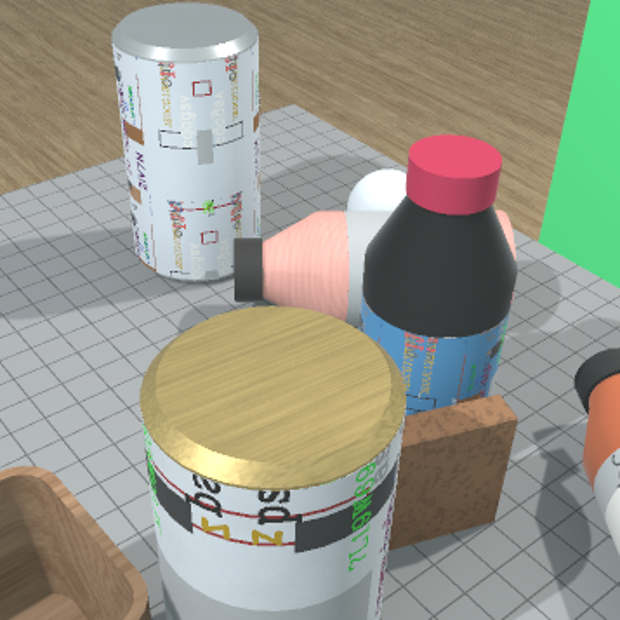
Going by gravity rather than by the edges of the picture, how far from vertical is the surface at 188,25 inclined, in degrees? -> 90
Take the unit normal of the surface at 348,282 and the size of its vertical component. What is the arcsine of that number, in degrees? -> 22
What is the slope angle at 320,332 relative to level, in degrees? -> 0
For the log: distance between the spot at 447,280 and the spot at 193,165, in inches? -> 6.6
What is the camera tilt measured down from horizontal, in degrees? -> 37
